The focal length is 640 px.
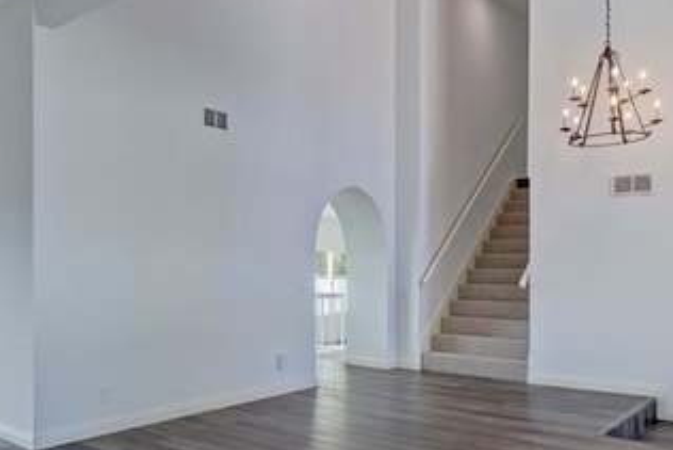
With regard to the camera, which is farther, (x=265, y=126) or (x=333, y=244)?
(x=333, y=244)

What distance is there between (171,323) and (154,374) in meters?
0.46

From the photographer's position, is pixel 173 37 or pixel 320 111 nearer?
pixel 173 37

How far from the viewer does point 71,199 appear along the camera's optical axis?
4.49m

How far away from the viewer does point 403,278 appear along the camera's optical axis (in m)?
8.43

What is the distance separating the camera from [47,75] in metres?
4.38

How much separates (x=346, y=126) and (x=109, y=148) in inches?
133

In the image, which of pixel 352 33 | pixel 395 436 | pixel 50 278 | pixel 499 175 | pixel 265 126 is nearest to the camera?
pixel 50 278

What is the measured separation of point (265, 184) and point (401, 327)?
3047mm

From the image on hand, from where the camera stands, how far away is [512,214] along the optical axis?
10.4 m

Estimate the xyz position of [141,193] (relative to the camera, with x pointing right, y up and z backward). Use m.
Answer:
(-1.59, 0.26, -5.05)

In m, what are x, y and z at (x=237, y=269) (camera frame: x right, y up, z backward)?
(-0.95, -0.42, -5.96)

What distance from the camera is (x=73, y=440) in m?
4.40

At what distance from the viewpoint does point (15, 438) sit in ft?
14.0

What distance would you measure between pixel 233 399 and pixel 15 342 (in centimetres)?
217

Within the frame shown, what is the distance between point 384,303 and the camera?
27.2ft

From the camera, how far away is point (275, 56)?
6.62 metres

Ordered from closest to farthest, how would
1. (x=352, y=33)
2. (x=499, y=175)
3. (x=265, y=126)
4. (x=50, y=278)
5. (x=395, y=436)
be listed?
1. (x=50, y=278)
2. (x=395, y=436)
3. (x=265, y=126)
4. (x=352, y=33)
5. (x=499, y=175)

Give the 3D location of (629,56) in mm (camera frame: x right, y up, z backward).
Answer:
(2798, 1633, -7300)

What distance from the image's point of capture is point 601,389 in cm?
711

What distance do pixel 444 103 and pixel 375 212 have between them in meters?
1.96

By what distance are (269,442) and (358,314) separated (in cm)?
387
